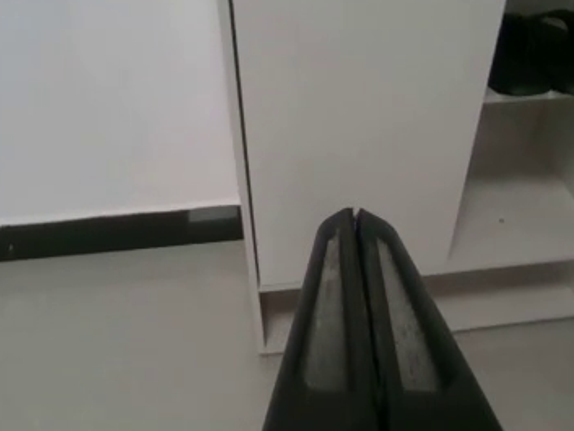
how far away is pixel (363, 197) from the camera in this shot about 63.0cm
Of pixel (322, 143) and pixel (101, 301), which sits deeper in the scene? pixel (101, 301)
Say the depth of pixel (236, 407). about 75.1cm
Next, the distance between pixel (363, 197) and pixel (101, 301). about 51.7cm
